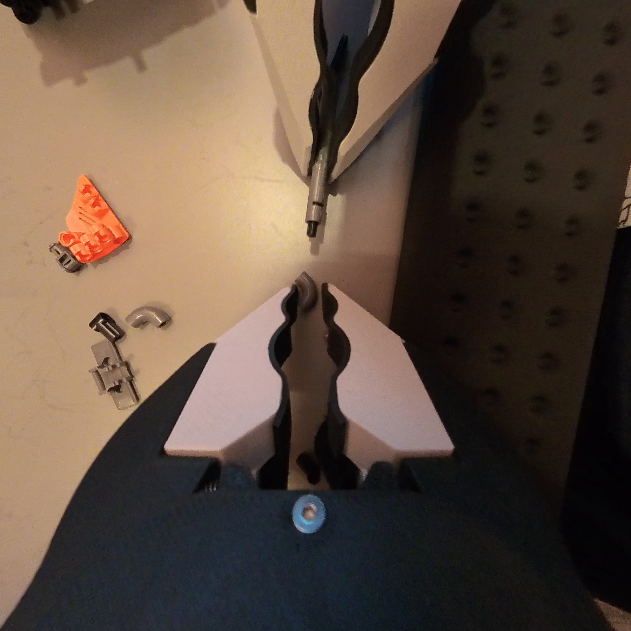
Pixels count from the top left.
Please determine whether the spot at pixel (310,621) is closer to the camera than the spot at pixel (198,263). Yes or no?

yes

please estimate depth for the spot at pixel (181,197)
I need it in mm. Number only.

150

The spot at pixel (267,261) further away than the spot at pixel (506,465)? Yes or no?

yes

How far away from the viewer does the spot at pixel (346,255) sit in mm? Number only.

154

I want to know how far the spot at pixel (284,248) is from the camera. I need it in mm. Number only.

153

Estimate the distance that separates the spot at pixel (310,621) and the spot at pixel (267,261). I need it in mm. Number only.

138

